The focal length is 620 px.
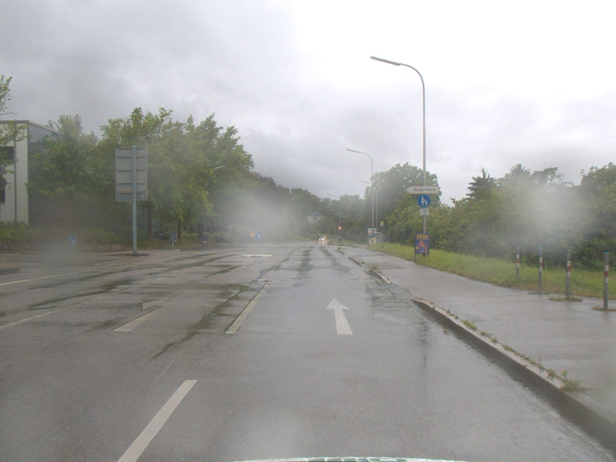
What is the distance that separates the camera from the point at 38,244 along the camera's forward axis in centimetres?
4644

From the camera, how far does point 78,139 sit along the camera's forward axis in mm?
48734

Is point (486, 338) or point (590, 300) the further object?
point (590, 300)

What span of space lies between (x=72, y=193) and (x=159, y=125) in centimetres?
1340

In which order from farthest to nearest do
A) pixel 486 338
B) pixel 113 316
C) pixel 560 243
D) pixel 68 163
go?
pixel 560 243 → pixel 68 163 → pixel 113 316 → pixel 486 338

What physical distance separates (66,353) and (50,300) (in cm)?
639

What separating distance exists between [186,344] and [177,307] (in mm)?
4062

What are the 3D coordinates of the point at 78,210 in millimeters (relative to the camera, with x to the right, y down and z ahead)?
(-20870, -1811, 57246)

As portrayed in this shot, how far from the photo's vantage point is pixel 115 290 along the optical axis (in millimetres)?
15485

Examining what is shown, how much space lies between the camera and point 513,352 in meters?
7.45

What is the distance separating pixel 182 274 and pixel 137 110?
3461 cm

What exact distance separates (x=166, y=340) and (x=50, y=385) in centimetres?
272

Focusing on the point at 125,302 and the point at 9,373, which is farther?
the point at 125,302

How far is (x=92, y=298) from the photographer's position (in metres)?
14.0

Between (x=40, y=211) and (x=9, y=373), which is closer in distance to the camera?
(x=9, y=373)

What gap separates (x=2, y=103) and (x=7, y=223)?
28.7 feet

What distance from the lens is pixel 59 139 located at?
163ft

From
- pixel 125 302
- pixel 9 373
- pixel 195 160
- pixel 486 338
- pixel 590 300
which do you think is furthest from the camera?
pixel 195 160

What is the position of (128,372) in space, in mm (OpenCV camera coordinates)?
(-1933, 1447, 6743)

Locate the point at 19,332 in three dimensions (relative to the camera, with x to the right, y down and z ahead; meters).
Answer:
(-4.26, 1.42, 9.31)

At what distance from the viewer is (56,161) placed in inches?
1904

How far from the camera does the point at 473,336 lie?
8863mm

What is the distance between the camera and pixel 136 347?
8198mm
